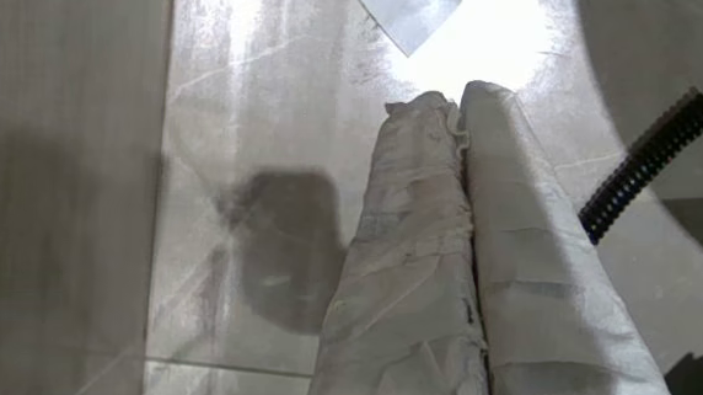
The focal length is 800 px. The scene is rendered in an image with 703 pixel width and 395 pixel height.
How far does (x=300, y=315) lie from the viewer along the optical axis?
60.3 centimetres

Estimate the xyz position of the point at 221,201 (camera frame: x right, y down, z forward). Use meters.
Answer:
(-0.097, 0.001, 0.598)

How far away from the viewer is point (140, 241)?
1.886 ft

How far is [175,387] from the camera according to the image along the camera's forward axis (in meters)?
0.617

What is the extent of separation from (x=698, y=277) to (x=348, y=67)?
0.313 m

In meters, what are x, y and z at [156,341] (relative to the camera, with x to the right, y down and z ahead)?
(-0.146, 0.107, 0.608)

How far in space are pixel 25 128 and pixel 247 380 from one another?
294mm

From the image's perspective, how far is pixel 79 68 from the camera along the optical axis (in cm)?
43.9

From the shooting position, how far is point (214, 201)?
0.598 metres

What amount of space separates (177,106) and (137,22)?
88 mm

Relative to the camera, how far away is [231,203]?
23.55 inches

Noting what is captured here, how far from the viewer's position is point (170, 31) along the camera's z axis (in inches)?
23.24

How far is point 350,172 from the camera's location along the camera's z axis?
59.4 centimetres

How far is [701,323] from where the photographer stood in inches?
23.96

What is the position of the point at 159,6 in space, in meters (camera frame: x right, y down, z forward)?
(-0.136, -0.136, 0.562)

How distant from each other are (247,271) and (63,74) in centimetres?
22.7

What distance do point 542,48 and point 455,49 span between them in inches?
2.58

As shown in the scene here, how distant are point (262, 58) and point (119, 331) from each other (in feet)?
0.716
